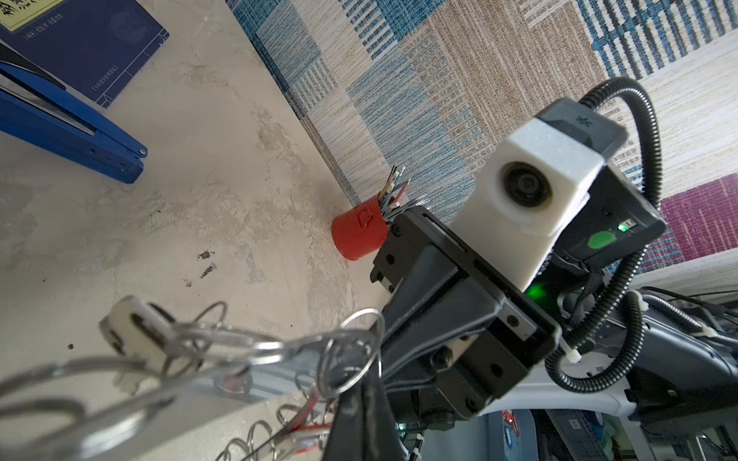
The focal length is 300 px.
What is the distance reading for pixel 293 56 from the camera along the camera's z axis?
2.147ft

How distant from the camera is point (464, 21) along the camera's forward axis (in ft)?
1.716

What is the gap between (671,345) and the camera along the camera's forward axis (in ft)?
0.995

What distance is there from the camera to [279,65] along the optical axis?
2.210 feet

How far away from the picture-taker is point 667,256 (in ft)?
1.923

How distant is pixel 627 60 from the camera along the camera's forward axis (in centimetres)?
47.6

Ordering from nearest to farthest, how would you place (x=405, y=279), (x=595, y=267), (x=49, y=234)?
(x=405, y=279) → (x=595, y=267) → (x=49, y=234)

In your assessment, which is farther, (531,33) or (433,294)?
(531,33)

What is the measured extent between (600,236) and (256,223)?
40.1cm

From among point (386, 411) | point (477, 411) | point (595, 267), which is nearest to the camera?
point (386, 411)

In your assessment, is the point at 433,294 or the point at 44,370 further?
the point at 44,370

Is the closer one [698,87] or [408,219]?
[408,219]

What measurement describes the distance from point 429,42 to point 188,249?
1.722ft

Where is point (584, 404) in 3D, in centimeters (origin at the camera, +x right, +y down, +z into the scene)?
(26.6, 20.0, 39.3)

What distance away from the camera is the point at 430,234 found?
17.0cm

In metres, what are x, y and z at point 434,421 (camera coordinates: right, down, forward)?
(0.090, 0.244, 0.431)

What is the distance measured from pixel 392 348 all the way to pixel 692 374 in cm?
38.0

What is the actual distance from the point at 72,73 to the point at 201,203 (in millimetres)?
178

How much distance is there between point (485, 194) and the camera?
137mm

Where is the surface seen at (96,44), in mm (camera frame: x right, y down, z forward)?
(-323, -206, 334)

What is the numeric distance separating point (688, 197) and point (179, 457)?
0.806 m

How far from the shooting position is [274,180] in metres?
0.510

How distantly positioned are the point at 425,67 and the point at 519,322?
543 mm
